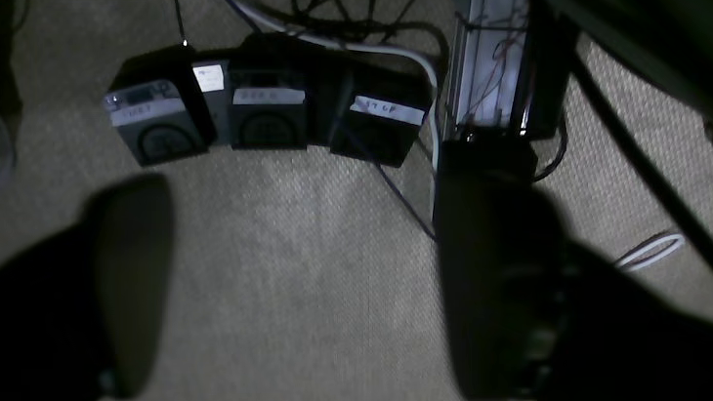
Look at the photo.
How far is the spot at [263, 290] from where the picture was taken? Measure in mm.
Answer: 869 millimeters
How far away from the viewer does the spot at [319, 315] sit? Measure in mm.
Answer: 902 millimeters
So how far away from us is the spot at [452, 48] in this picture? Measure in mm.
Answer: 625 millimeters
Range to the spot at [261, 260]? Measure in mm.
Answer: 834 millimeters
